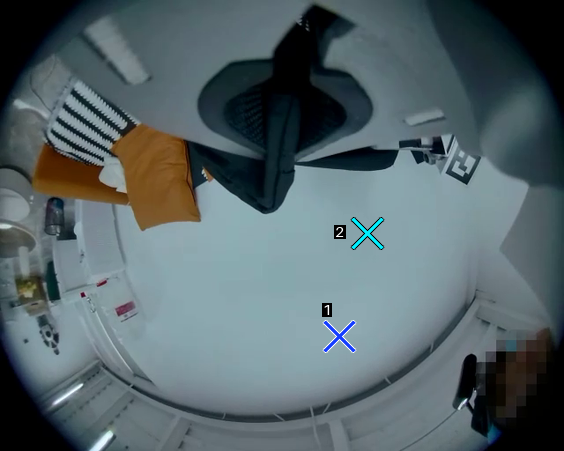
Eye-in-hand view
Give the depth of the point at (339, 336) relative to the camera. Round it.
0.63 m, roughly.
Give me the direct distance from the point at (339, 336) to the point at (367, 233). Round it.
Roughly 0.64 m.
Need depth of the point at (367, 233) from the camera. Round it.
Depth: 0.62 m.
